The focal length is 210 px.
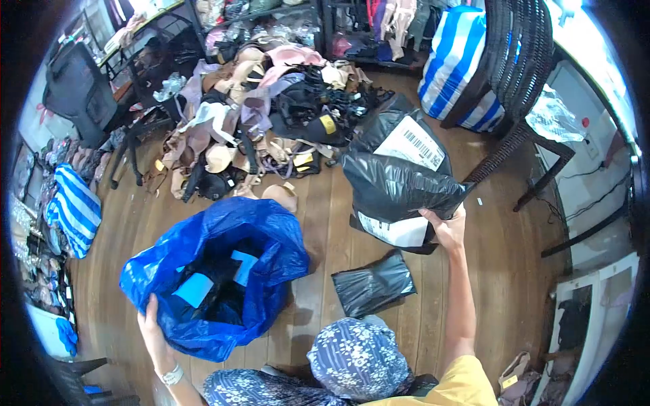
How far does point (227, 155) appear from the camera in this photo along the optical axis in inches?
28.49

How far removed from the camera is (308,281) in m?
0.62

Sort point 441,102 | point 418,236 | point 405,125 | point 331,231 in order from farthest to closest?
1. point 441,102
2. point 331,231
3. point 418,236
4. point 405,125

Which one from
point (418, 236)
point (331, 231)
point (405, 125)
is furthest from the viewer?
point (331, 231)

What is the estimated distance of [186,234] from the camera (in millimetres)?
369

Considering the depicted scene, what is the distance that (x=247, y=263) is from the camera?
586 mm

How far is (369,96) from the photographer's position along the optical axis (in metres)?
0.91

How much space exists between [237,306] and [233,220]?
254 mm

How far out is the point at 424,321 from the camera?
0.54 meters

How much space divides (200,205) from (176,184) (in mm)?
197

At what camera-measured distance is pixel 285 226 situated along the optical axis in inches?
21.98

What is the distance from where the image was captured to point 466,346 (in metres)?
0.24

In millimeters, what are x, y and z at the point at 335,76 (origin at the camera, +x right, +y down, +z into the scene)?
(32, -590, 835)

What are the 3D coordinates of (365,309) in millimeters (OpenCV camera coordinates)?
(107, 308, 543)

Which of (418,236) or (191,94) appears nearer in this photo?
(418,236)

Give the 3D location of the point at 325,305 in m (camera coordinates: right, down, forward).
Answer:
(-0.008, 0.318, 0.592)

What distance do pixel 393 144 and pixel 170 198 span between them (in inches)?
38.04

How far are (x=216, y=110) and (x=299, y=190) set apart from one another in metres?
0.47

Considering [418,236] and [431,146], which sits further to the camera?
[418,236]

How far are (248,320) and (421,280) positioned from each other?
53.7cm

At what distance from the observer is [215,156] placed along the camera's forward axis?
0.73 m

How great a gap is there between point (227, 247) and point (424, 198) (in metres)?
0.57

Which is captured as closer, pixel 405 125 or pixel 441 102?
pixel 405 125
